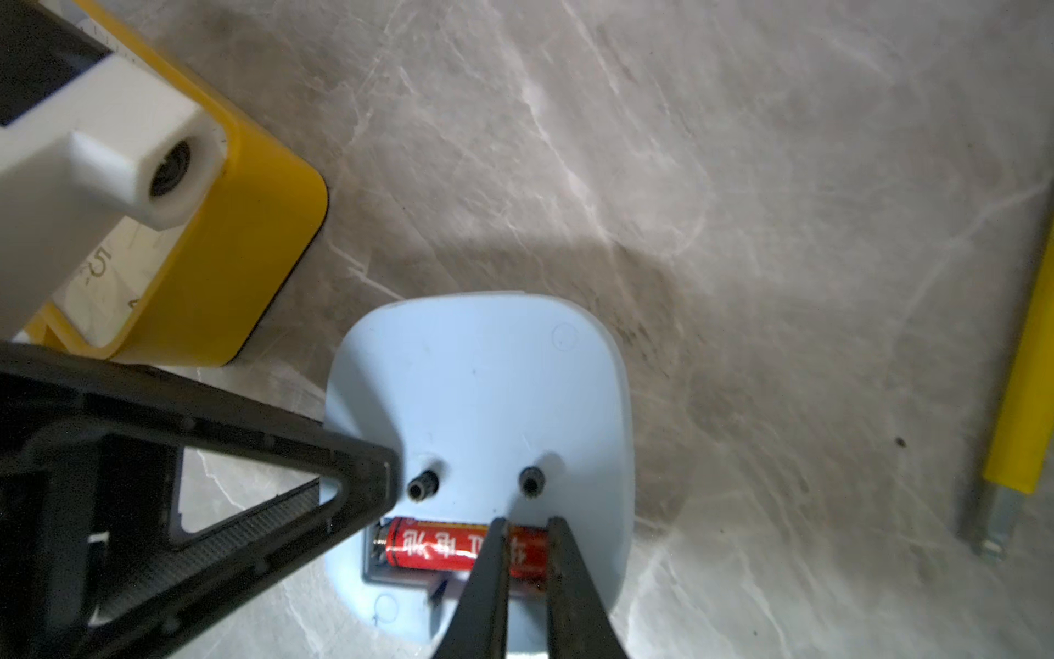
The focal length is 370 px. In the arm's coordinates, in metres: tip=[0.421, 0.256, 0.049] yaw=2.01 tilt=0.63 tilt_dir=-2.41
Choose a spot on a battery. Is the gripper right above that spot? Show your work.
Battery: pixel (438, 552)
Going straight down, the gripper lands at: (526, 539)
Offset right in the picture ~ -0.024 m
Offset up in the picture ~ -0.005 m
Picture right, in the arm's axes = (cos(yaw), sin(yaw)) = (cos(2.01), sin(2.01)) = (-0.425, 0.905)
Picture up, in the arm's axes = (-sin(yaw), cos(yaw)) = (-0.905, -0.425)
Move = offset right * picture right + offset up * picture up = -0.024 * (-0.425, 0.905) + (-0.005) * (-0.905, -0.425) = (0.015, -0.020) m
Target = tip + move = (0.421, 0.256) + (0.015, -0.020) = (0.436, 0.236) m
Length of the move = sqrt(0.015**2 + (-0.020)**2) = 0.025 m
Lined up (within 0.02 m)? 0.025 >= 0.02, so no
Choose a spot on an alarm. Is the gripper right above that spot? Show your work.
Alarm: pixel (484, 398)
Going straight down, the gripper lands at: (526, 539)
Offset right in the picture ~ -0.012 m
Offset up in the picture ~ 0.033 m
Picture right, in the arm's axes = (cos(yaw), sin(yaw)) = (cos(2.01), sin(2.01)) = (-0.425, 0.905)
Picture up, in the arm's axes = (-sin(yaw), cos(yaw)) = (-0.905, -0.425)
Move = offset right * picture right + offset up * picture up = -0.012 * (-0.425, 0.905) + 0.033 * (-0.905, -0.425) = (-0.025, -0.025) m
Target = tip + move = (0.421, 0.256) + (-0.025, -0.025) = (0.396, 0.231) m
Length of the move = sqrt((-0.025)**2 + (-0.025)**2) = 0.035 m
Lined up (within 0.02 m)? 0.035 >= 0.02, so no
